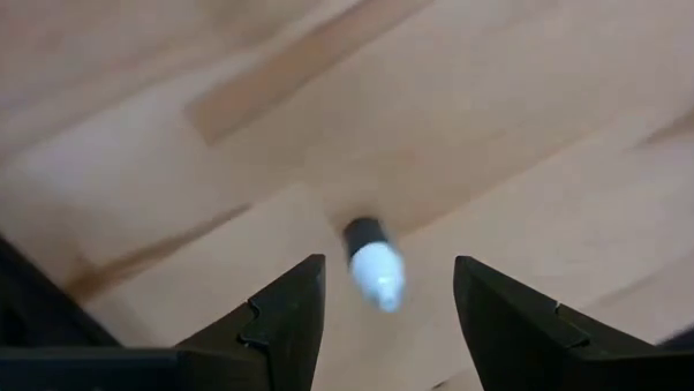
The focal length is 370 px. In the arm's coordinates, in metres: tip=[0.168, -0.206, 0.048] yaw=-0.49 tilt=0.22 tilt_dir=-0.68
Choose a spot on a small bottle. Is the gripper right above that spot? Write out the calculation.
Small bottle: at (374, 263)
Where the gripper would land: (376, 237)
Offset right in the picture ≈ -0.003 m
Offset up in the picture ≈ -0.006 m
Picture right, in the arm's axes = (cos(yaw), sin(yaw)) = (cos(-0.49), sin(-0.49)) = (0.882, -0.471)
Picture up, in the arm's axes = (-sin(yaw), cos(yaw)) = (0.471, 0.882)
Move = offset right × picture right + offset up × picture up = -0.003 × (0.882, -0.471) + (-0.006) × (0.471, 0.882) = (-0.005, -0.004) m
Target = tip + move = (0.168, -0.206) + (-0.005, -0.004) = (0.163, -0.210) m
Length of the move = √((-0.005)² + (-0.004)²) = 0.006 m
Lined up (within 0.02 m)? 0.006 < 0.02, so yes
